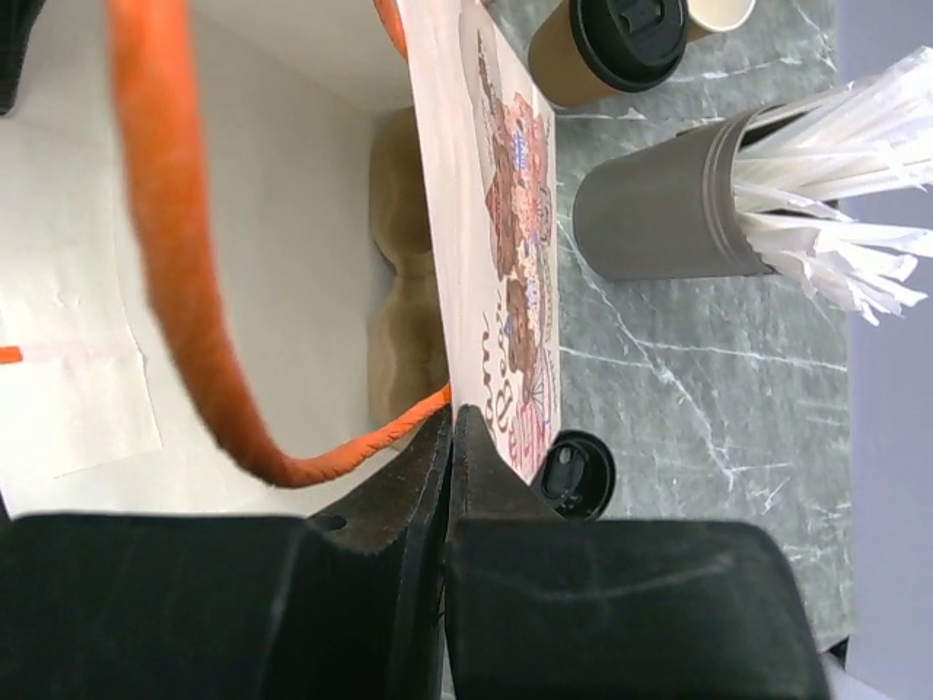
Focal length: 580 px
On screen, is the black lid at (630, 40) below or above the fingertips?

The black lid at (630, 40) appears above the fingertips in the 2D image.

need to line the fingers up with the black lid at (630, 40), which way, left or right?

I'm going with right.

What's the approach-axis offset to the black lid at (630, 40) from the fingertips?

About 29.7 centimetres, forward only.

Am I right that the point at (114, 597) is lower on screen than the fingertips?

Yes.

